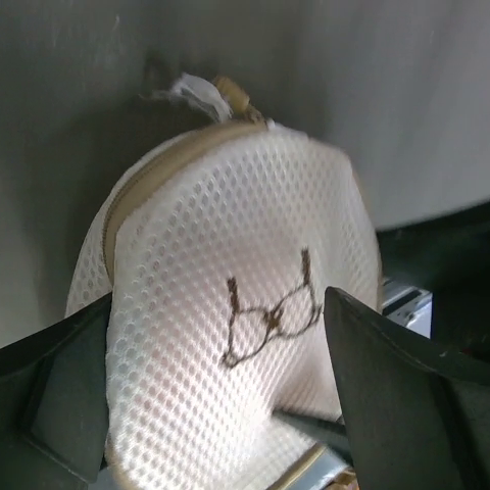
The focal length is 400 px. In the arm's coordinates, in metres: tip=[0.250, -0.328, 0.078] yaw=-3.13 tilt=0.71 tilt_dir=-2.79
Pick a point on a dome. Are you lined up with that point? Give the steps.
Dome: pixel (228, 235)
Going straight down, the gripper lands at: (225, 296)
Gap right in the image: about 0.007 m
Gap up in the image: about 0.021 m
Image right, in the arm's axes = (cos(yaw), sin(yaw)) = (cos(-3.13), sin(-3.13)) = (-1.000, -0.012)
Image up, in the arm's axes = (-sin(yaw), cos(yaw)) = (0.012, -1.000)
Move = gap right * image right + gap up * image up = 0.007 * (-1.000, -0.012) + 0.021 * (0.012, -1.000) = (-0.007, -0.021) m
New position = tip + move = (0.250, -0.328) + (-0.007, -0.021) = (0.243, -0.349) m
Distance to move = sqrt((-0.007)^2 + (-0.021)^2) = 0.022 m
Lined up (within 0.02 m)? 0.022 >= 0.02, so no
